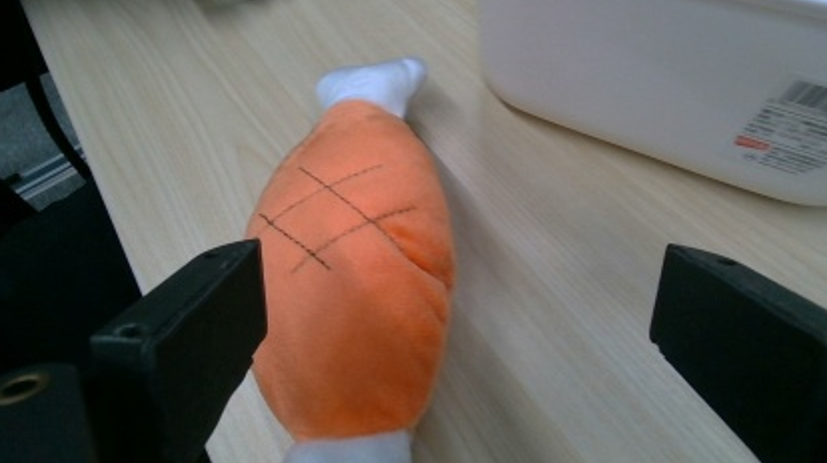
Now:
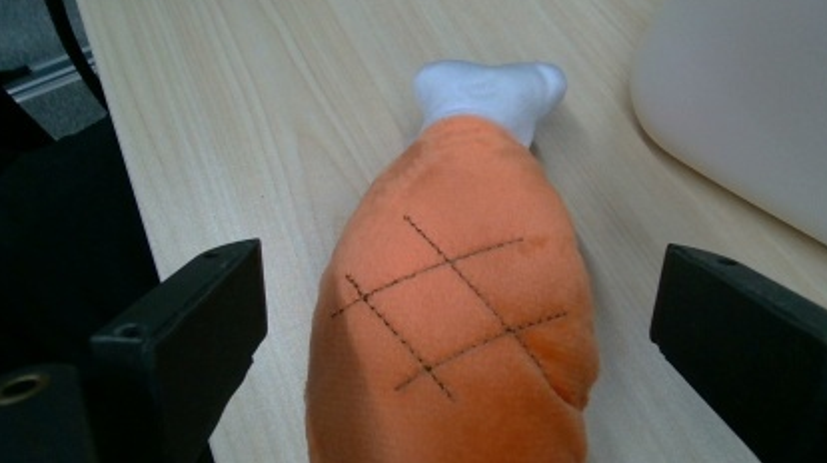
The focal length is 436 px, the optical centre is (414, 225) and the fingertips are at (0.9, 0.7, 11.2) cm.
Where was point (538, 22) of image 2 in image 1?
[416, 36]
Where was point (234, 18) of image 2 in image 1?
[181, 73]
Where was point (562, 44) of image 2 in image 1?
[437, 50]
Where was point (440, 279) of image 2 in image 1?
[321, 198]
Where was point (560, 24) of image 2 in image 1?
[433, 35]
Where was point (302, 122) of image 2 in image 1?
[239, 138]
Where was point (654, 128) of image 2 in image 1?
[506, 95]
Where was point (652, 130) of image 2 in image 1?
[506, 96]
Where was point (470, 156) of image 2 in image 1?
[346, 122]
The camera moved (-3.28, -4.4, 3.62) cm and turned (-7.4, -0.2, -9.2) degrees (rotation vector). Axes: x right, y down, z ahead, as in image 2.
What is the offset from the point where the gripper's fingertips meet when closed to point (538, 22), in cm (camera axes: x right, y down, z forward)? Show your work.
Same point in image 1: (416, 36)
Lens distortion: small
Corrected for the turn = (416, 36) rotated by (7.4, 0.2, 9.2) degrees = (455, -32)
Parallax in x = 455 − 538 = -83 px
Pixels from centre = 455 − 414 = 41 px
Depth = (focal length × move right − pixels from centre × move ahead) ÷ parallax = (436 × (-3.28) − 41 × 3.62) ÷ (-83) = (-1430.08 − 148.42) ÷ (-83) = -1578.5 ÷ (-83) = 19.0 cm
Right of the camera = (x − centre x) × depth ÷ focal length = (538 − 414) × 19.0 ÷ 436 = 5.4 cm
Down from the camera = (y − centre y) × depth ÷ focal length = (22 − 225) × 19.0 ÷ 436 = -8.8 cm
Offset = (right, down, depth) − fingertips = (5.4, -8.8, 19.0) − (0.9, 0.7, 11.2) = (4.5, -9.5, 7.8) cm
Would closing now pinch that exact spot? no
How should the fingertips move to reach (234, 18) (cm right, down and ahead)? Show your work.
Same point in image 1: (181, 73)
Lens distortion: small
Corrected for the turn = (181, 73) rotated by (7.4, 0.2, 9.2) degrees = (202, -31)
Parallax in y = -31 − 18 = -49 px
Pixels from centre = -31 − 225 = -256 px
Depth = (focal length × move down − pixels from centre × move ahead) ÷ parallax = (436 × (-4.4) − (-256) × 3.62) ÷ (-49) = (-1918.4 − (-926.72)) ÷ (-49) = -991.68 ÷ (-49) = 20.2 cm
Right of the camera = (x − centre x) × depth ÷ focal length = (234 − 414) × 20.2 ÷ 436 = -8.3 cm
Down from the camera = (y − centre y) × depth ÷ focal length = (18 − 225) × 20.2 ÷ 436 = -9.6 cm
Offset = (right, down, depth) − fingertips = (-8.3, -9.6, 20.2) − (0.9, 0.7, 11.2) = (-9.2, -10.3, 9.0) cm
Would closing now pinch that exact spot? no
